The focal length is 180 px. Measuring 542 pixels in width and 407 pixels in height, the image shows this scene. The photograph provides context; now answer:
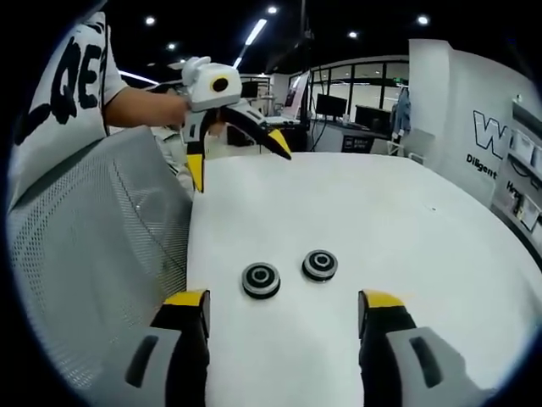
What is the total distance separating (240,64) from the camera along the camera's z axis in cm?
338.1

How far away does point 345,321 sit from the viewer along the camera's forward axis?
0.155 meters

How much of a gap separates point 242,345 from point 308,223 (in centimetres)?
21.7

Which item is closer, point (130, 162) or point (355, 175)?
point (130, 162)

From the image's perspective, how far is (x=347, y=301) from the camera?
0.580 ft

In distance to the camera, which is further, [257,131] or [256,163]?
[256,163]

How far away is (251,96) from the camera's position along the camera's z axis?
113.27 inches

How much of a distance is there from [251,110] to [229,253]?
20.6 centimetres

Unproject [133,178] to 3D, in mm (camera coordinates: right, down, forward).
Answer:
(-208, -42, 189)

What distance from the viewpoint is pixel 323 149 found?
7.398 feet

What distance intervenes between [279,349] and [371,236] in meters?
0.230

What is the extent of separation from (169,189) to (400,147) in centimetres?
250.3

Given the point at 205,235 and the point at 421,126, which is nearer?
the point at 205,235

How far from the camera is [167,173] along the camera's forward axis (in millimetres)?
285

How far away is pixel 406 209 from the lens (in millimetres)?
359

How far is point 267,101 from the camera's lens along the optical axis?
324.5 centimetres

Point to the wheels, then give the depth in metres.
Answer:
[261, 281], 0.179 metres

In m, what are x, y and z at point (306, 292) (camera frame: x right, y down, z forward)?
(0.030, 0.097, 0.190)
